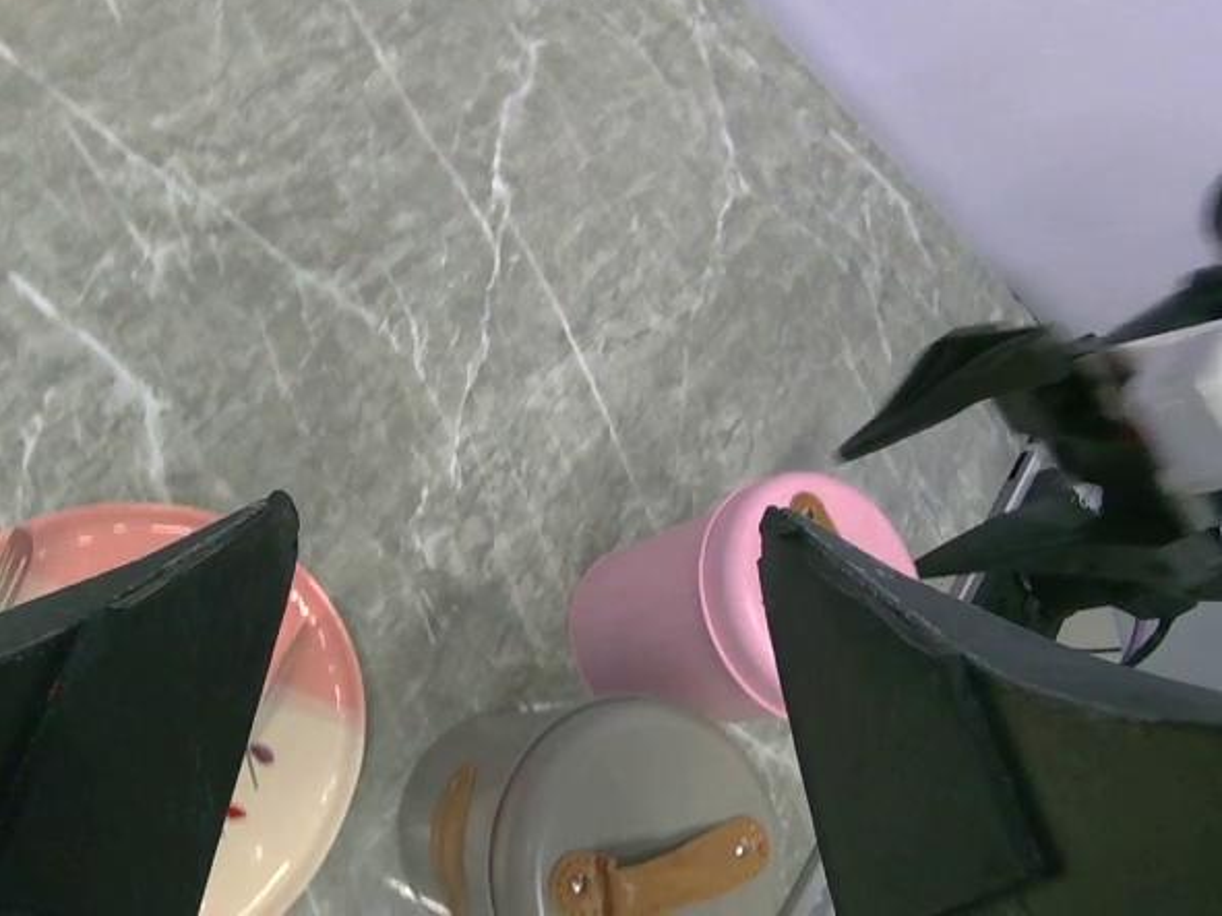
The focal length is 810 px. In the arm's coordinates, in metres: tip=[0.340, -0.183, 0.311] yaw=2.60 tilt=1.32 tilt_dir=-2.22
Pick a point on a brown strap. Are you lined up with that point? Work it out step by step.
Brown strap: pixel (722, 859)
Going straight down, the gripper lands at: (320, 681)
Error right in the picture ≈ 0.124 m
Error up in the picture ≈ -0.068 m
Picture right, in the arm's axes = (cos(yaw), sin(yaw)) = (cos(2.60), sin(2.60)) = (-0.857, 0.516)
Picture up, in the arm's axes = (-sin(yaw), cos(yaw)) = (-0.516, -0.857)
Move = error right · picture right + error up · picture up = 0.124 · (-0.857, 0.516) + (-0.068) · (-0.516, -0.857) = (-0.071, 0.122) m
Goal = tip + move = (0.340, -0.183) + (-0.071, 0.122) = (0.269, -0.061) m
Length of the move = √((-0.071)² + 0.122²) = 0.141 m
Lined up (within 0.02 m)? 0.141 ≥ 0.02, so no
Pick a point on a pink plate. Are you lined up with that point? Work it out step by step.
Pink plate: pixel (304, 751)
Going straight down, the gripper lands at: (320, 681)
Error right in the picture ≈ -0.003 m
Error up in the picture ≈ -0.032 m
Picture right, in the arm's axes = (cos(yaw), sin(yaw)) = (cos(2.60), sin(2.60)) = (-0.857, 0.516)
Picture up, in the arm's axes = (-sin(yaw), cos(yaw)) = (-0.516, -0.857)
Move = error right · picture right + error up · picture up = -0.003 · (-0.857, 0.516) + (-0.032) · (-0.516, -0.857) = (0.019, 0.026) m
Goal = tip + move = (0.340, -0.183) + (0.019, 0.026) = (0.359, -0.157) m
Length of the move = √(0.019² + 0.026²) = 0.032 m
Lined up (within 0.02 m)? 0.032 ≥ 0.02, so no
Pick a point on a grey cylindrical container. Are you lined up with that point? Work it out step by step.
Grey cylindrical container: pixel (534, 813)
Going straight down, the gripper lands at: (320, 681)
Error right in the picture ≈ 0.057 m
Error up in the picture ≈ -0.053 m
Picture right, in the arm's axes = (cos(yaw), sin(yaw)) = (cos(2.60), sin(2.60)) = (-0.857, 0.516)
Picture up, in the arm's axes = (-sin(yaw), cos(yaw)) = (-0.516, -0.857)
Move = error right · picture right + error up · picture up = 0.057 · (-0.857, 0.516) + (-0.053) · (-0.516, -0.857) = (-0.022, 0.075) m
Goal = tip + move = (0.340, -0.183) + (-0.022, 0.075) = (0.318, -0.108) m
Length of the move = √((-0.022)² + 0.075²) = 0.078 m
Lined up (within 0.02 m)? 0.078 ≥ 0.02, so no
